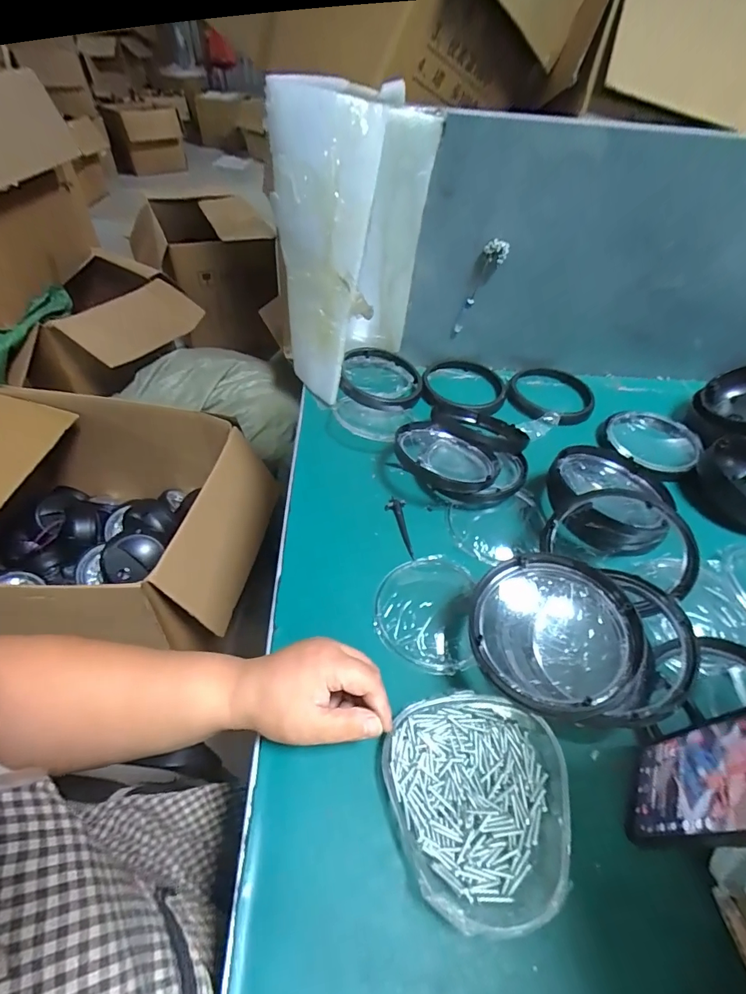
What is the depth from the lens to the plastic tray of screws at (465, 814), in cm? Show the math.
Edge pixels: (470, 691), (470, 935)
Physical span across the line of sight ≈ 19.0 cm
Span in the image = 935 - 691 = 244 px
Focal length ≈ 450 px
Depth = focal length * physical span / span in the image = 450 * 19.0 / 244 = 35.0 cm
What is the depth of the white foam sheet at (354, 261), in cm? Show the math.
Edge pixels: (333, 77), (333, 405)
Physical span across the line of sight ≈ 44.6 cm
Span in the image = 405 - 77 = 328 px
Depth = focal length * physical span / span in the image = 450 * 44.6 / 328 = 61.2 cm
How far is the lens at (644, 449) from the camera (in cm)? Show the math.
Edge pixels: (609, 416), (695, 466)
Physical span across the line of sight ≈ 14.6 cm
Span in the image = sqrt((695 - 609)^2 + (466 - 416)^2) = 99 px
Depth = focal length * physical span / span in the image = 450 * 14.6 / 99 = 66.4 cm
